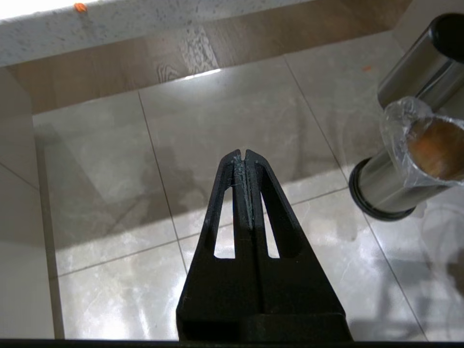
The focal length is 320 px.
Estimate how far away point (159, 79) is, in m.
1.223
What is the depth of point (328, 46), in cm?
132.1
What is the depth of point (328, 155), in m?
1.114
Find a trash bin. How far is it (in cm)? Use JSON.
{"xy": [419, 174], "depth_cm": 74.2}
